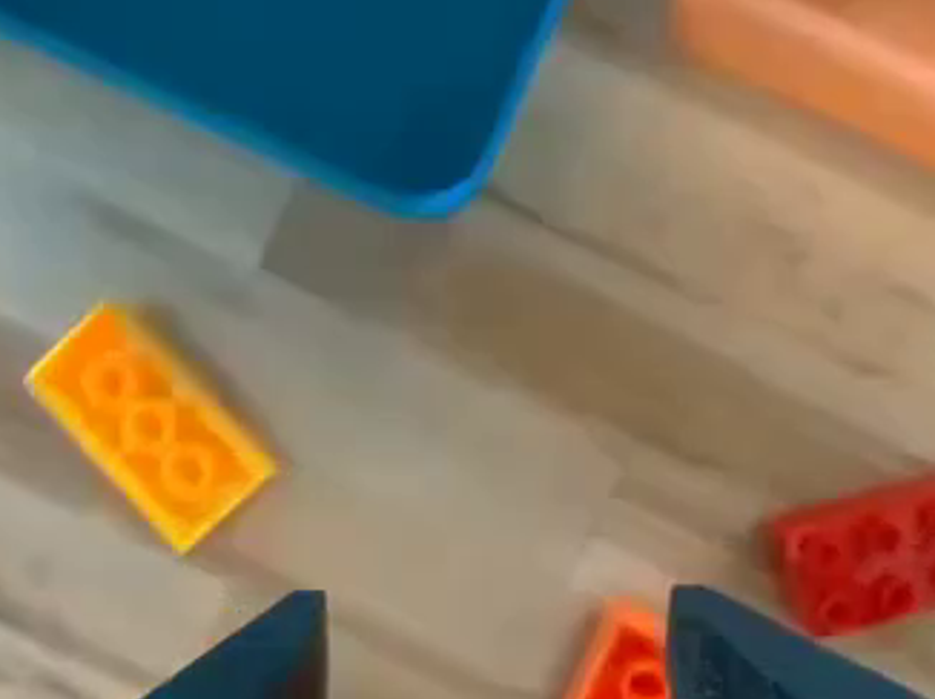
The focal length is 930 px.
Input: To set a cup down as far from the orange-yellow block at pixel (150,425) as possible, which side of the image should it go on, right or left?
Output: Right.
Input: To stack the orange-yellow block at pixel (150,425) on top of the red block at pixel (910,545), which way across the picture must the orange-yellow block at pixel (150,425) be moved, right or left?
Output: Right.
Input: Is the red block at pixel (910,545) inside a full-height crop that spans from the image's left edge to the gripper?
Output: No.
